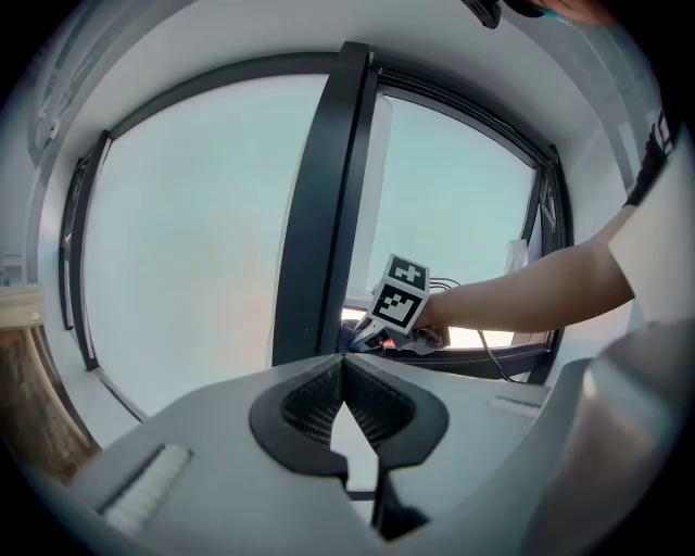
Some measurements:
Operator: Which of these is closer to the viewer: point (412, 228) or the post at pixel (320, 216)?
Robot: the post at pixel (320, 216)
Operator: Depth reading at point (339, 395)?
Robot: 10 cm
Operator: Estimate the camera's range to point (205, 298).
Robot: 42 cm
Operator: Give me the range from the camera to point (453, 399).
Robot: 5 cm
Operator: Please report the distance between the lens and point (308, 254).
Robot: 26 cm
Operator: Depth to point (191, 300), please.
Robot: 42 cm
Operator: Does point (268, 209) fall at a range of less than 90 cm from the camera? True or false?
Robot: true
